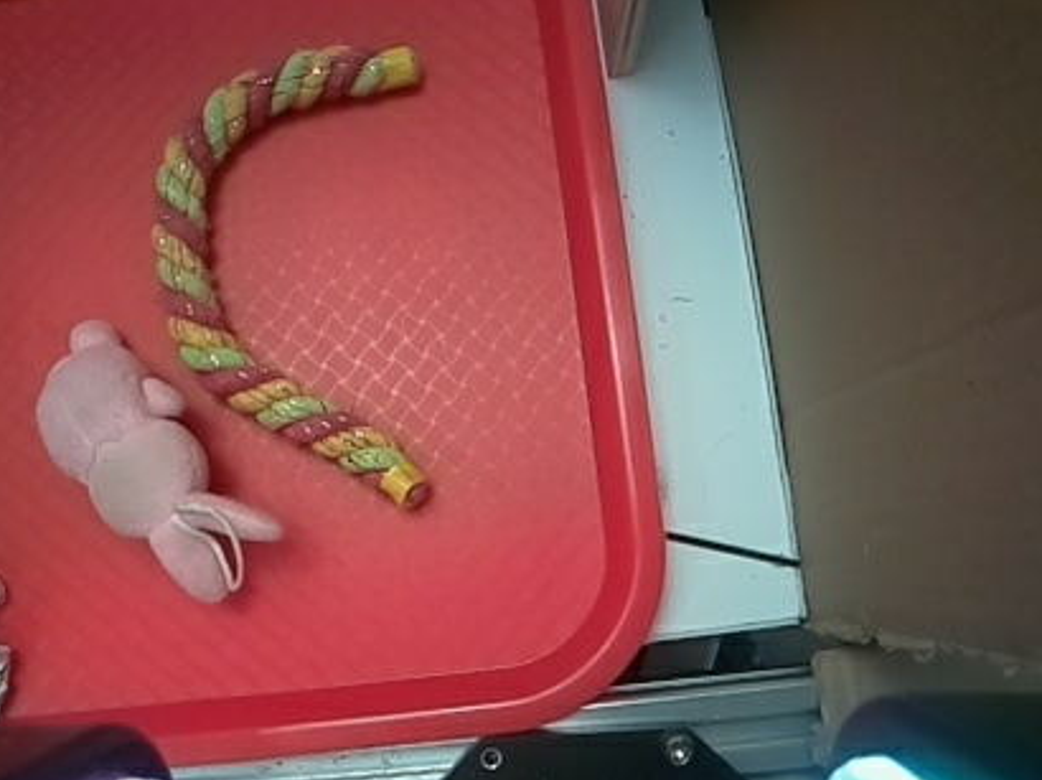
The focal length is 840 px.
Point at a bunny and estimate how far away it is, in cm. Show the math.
Pixel: (130, 453)
Edges: (96, 509), (189, 430)
Size in pixels = √((189 - 96)² + (509 - 430)²) = 122 px
Physical size ≈ 3.8 cm
Distance = focal length · physical size / size in pixels = 840 · 3.8 / 122 = 26.2 cm
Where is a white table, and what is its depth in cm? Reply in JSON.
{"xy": [707, 308], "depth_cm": 29.2}
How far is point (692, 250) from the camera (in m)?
0.29
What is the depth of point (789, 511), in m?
0.28
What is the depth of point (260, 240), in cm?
29.7
